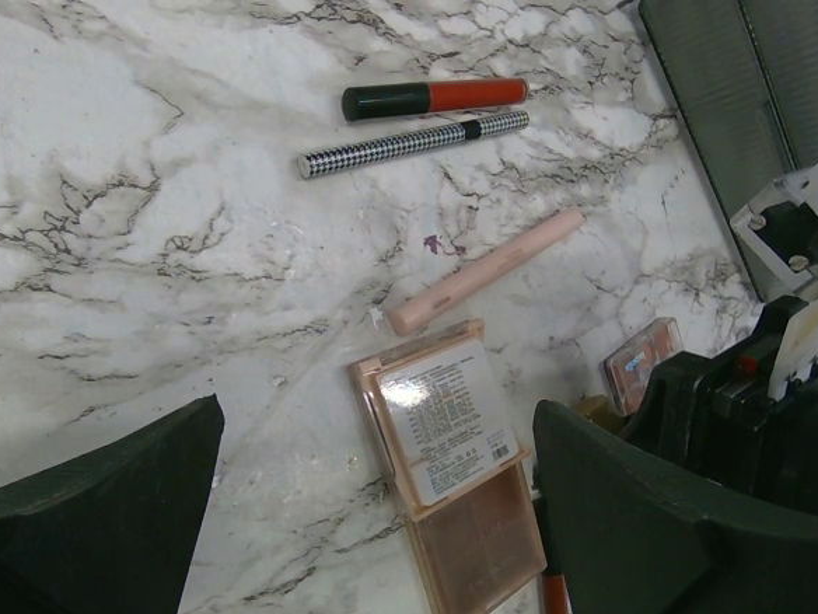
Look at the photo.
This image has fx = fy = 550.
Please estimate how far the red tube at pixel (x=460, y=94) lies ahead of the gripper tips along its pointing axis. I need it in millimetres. 169 millimeters
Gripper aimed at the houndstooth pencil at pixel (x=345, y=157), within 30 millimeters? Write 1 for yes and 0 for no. 1
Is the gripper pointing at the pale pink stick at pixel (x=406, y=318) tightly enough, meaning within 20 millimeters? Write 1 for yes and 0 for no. 0
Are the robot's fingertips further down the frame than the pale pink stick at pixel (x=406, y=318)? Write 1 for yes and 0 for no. 1
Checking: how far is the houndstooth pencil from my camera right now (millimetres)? 226 millimeters
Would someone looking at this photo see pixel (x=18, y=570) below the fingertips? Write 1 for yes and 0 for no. 1
